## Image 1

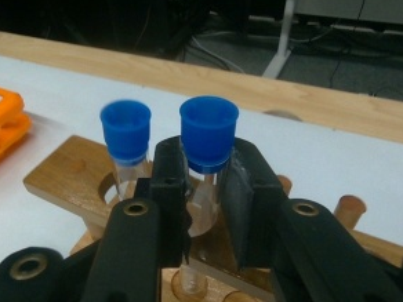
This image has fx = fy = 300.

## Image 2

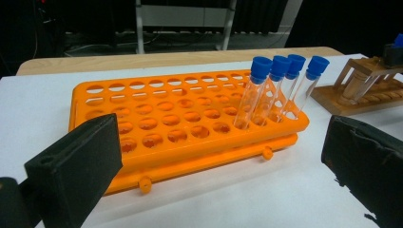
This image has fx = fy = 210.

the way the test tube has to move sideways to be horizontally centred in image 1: right.
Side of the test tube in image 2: right.
